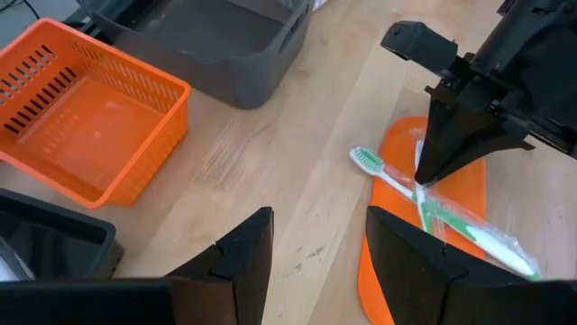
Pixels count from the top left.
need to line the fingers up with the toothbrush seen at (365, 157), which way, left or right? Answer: right
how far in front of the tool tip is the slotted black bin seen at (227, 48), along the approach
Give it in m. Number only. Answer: 0.242
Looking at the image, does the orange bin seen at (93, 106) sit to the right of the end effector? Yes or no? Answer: No
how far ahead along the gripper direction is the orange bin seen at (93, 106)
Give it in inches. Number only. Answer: 7.1
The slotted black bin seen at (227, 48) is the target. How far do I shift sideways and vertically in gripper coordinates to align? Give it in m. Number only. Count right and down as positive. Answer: (-0.079, -0.067)
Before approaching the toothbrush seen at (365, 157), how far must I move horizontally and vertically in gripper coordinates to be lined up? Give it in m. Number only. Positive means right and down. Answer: (0.057, 0.028)
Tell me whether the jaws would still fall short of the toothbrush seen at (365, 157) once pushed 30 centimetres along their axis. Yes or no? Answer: No
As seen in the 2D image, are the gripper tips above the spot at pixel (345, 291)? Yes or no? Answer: Yes
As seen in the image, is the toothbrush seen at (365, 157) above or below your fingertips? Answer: Above
